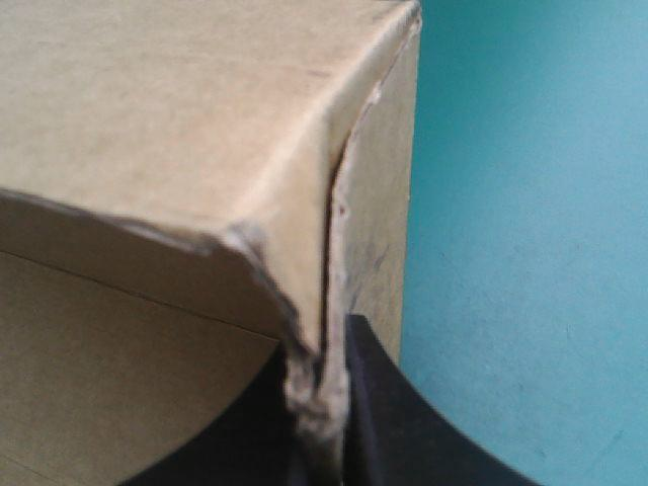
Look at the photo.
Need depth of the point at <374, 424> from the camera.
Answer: About 7.5 cm.
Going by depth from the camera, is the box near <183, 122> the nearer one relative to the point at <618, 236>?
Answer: Yes.
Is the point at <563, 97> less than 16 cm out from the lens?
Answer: No.
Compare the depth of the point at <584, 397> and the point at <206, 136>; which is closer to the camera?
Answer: The point at <206, 136> is the nearer one.
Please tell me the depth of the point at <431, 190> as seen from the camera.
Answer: It's roughly 34.4 cm from the lens.
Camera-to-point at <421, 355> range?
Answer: Around 29.0 cm.
